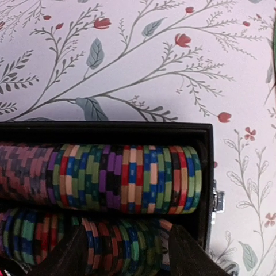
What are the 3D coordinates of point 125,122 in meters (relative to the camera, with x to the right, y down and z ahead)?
(-0.007, -0.009, 0.109)

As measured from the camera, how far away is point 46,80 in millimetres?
148

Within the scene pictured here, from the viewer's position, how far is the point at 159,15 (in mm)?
157

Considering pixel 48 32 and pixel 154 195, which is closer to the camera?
pixel 154 195

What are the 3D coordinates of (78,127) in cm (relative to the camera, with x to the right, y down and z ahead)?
(-3.4, -0.6, 10.7)

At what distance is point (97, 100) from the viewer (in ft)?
0.476

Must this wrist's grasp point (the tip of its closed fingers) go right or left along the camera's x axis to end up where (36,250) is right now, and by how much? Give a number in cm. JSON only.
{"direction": "left", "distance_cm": 5.1}

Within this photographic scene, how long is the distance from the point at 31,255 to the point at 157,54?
167mm

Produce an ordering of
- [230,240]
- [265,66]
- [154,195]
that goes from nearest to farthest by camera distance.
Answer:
[154,195] < [230,240] < [265,66]

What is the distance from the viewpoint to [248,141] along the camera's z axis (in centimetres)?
14.0

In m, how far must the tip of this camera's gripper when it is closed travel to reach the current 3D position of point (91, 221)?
0.021

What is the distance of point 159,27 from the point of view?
0.154 meters

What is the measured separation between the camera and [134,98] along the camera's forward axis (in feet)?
0.476

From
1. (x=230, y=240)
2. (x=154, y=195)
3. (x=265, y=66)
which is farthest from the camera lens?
(x=265, y=66)

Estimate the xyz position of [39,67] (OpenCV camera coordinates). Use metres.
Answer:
(-0.086, -0.062, 0.150)

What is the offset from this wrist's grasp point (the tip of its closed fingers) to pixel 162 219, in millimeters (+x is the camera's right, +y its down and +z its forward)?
(20, -3, 13)

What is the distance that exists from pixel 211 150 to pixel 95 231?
0.076 meters

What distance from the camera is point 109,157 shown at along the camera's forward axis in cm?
9.7

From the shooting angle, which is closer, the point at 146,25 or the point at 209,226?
the point at 209,226

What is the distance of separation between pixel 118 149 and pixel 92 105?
0.186 feet

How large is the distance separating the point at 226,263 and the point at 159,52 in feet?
0.595

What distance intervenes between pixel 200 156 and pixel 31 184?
0.092 m

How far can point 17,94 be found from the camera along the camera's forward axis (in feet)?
0.481

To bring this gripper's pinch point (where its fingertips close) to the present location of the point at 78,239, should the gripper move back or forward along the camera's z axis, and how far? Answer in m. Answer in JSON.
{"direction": "back", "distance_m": 0.020}

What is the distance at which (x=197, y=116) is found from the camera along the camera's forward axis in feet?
0.469

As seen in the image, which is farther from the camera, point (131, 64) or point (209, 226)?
point (131, 64)

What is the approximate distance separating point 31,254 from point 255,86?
0.205 metres
